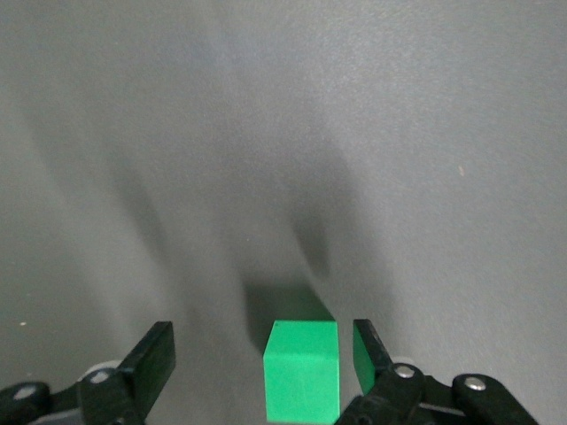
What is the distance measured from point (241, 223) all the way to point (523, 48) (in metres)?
0.156

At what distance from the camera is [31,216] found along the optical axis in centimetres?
19.1

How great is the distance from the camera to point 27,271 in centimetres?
19.6

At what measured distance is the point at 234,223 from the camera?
0.598 feet

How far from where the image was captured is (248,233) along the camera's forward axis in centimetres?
18.2

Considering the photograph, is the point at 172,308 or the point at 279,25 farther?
the point at 172,308

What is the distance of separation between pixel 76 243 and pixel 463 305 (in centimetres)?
21.3

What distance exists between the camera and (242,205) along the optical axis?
0.180m

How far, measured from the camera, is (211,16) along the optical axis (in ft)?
0.543

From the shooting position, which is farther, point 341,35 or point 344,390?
point 344,390

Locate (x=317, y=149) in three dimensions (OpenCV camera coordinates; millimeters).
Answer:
(16, -34, 172)

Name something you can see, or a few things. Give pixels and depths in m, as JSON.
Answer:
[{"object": "green cube", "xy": [302, 370], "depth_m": 0.155}]

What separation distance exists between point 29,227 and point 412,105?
0.216 metres

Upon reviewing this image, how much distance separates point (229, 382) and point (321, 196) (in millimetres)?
119

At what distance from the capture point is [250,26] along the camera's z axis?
165mm

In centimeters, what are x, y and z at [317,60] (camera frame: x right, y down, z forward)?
(1.5, -7.5, 16.5)

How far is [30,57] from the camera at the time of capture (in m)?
0.176
